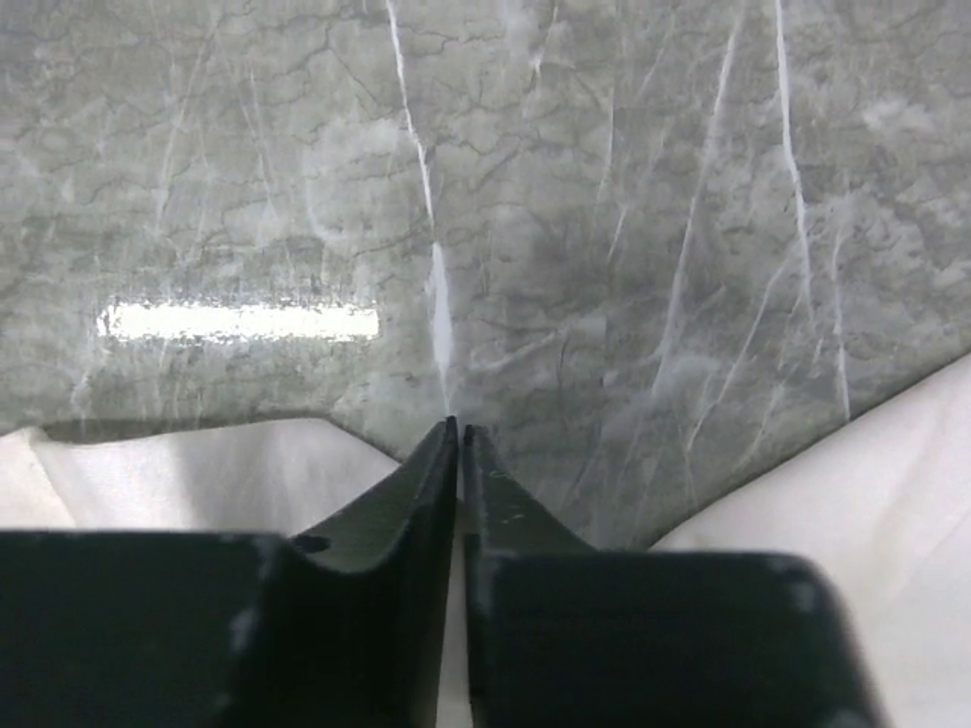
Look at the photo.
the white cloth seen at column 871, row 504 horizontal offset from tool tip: Right 11.4 centimetres.
